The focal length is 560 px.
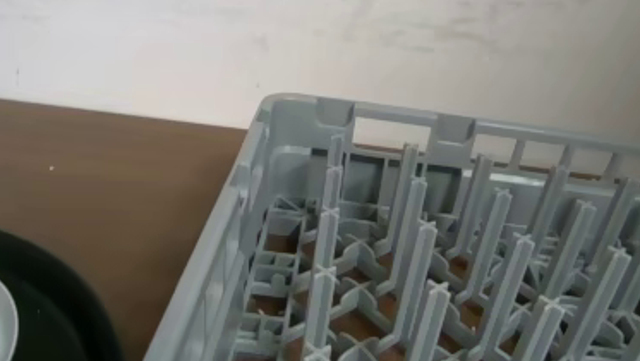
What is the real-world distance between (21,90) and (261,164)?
0.391 meters

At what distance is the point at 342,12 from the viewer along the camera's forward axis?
566 millimetres

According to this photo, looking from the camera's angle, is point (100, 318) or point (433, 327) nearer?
point (433, 327)

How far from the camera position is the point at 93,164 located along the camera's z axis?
20.31 inches

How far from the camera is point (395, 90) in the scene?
0.600 m

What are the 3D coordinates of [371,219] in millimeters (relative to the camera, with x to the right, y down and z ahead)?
(43, 33, 465)

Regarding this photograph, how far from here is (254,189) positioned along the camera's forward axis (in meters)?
0.352

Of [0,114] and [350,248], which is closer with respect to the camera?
[350,248]

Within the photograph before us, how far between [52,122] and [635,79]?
0.610 meters

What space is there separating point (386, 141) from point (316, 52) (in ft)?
0.420

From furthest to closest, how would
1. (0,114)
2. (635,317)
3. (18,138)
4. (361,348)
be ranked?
(0,114), (18,138), (635,317), (361,348)

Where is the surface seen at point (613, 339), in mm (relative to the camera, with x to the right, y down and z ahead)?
(188, 102, 351)

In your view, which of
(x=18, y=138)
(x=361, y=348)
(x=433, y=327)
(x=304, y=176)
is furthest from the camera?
(x=18, y=138)

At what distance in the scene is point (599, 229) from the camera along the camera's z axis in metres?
0.424

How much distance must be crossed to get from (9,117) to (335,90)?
0.342m

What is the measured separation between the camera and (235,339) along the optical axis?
1.039 ft

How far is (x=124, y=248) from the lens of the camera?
410mm

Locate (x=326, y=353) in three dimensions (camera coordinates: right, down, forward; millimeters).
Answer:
(3, 71, 226)

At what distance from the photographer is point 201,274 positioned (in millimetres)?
231

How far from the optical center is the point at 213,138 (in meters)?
0.596

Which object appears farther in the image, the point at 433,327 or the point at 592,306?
the point at 592,306

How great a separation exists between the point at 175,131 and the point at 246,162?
296mm

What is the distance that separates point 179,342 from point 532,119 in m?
0.513
